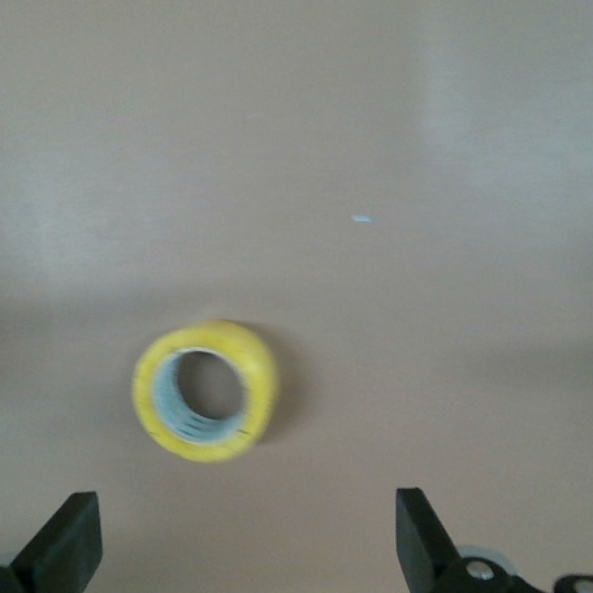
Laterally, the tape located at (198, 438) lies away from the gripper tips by 6 cm to the left.
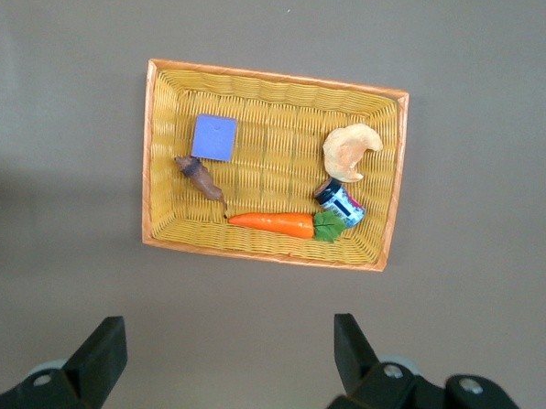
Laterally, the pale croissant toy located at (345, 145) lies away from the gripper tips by 15 cm to the right.
